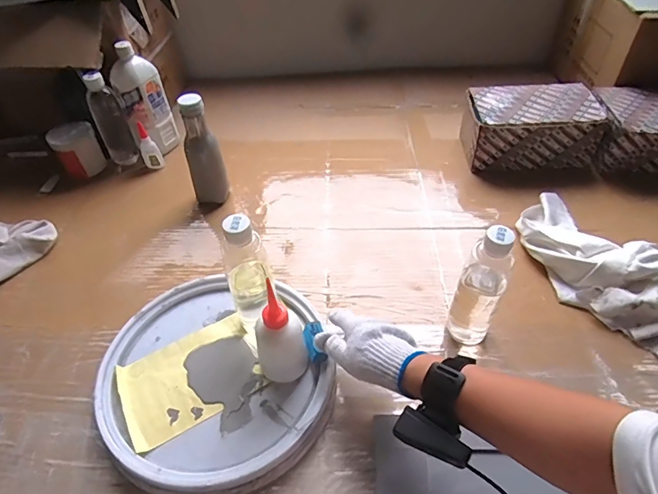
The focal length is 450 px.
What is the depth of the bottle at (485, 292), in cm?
57.5
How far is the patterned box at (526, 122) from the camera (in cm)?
90.2
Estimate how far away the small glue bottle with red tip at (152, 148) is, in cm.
93.2
